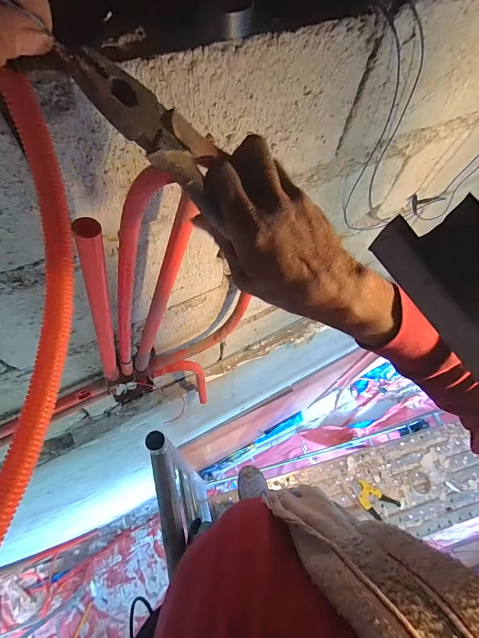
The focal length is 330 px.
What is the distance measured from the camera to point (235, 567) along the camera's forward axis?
31.9 centimetres

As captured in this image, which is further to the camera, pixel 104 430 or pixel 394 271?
pixel 104 430

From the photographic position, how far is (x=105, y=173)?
14.39 inches

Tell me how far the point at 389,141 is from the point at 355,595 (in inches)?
25.14

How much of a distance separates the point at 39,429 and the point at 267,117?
1.348 ft

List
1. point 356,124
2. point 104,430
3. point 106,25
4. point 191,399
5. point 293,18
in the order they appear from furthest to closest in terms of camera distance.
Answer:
point 191,399 → point 104,430 → point 356,124 → point 293,18 → point 106,25

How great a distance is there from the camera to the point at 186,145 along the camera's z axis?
22.2 cm

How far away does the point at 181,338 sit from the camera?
805mm

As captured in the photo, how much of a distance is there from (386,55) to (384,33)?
0.029 m

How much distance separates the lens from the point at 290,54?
1.181 ft

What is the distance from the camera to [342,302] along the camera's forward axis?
26.0cm

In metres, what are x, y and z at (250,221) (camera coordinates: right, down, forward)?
(0.008, -0.070, 0.236)

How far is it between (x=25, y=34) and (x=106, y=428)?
3.220ft

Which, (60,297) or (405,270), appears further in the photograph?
(60,297)

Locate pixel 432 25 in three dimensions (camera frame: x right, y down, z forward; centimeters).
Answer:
(24.9, -37.9, 42.5)

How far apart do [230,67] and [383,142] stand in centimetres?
35.2

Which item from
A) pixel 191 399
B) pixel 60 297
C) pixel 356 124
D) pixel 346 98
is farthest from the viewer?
pixel 191 399

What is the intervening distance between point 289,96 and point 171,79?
154mm

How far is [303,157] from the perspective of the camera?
498 millimetres

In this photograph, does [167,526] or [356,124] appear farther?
[167,526]

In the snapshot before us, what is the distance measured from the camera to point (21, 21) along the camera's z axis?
0.167 m

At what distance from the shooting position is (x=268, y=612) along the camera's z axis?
262 millimetres

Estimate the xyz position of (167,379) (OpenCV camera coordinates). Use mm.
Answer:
(-221, 185, 1008)
